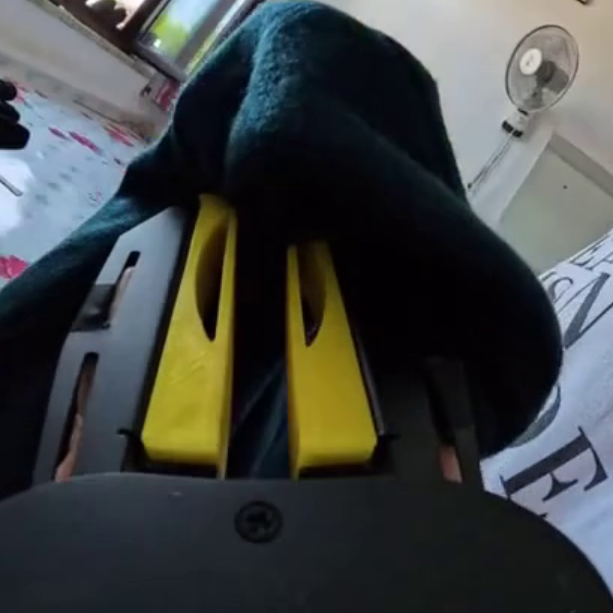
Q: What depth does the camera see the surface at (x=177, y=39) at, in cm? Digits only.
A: 213.4
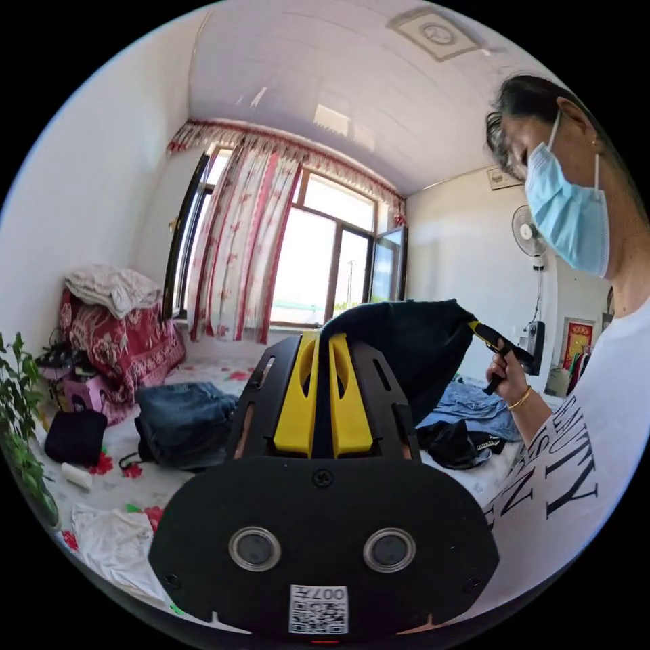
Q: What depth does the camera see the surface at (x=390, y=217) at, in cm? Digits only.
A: 233.0
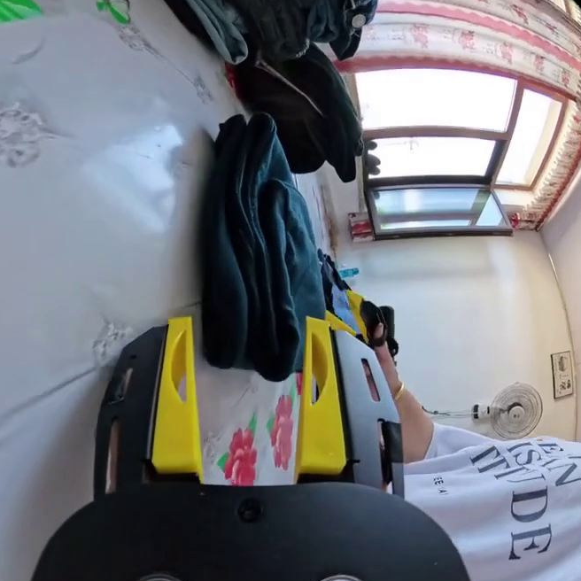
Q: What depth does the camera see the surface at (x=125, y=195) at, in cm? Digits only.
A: 11.6
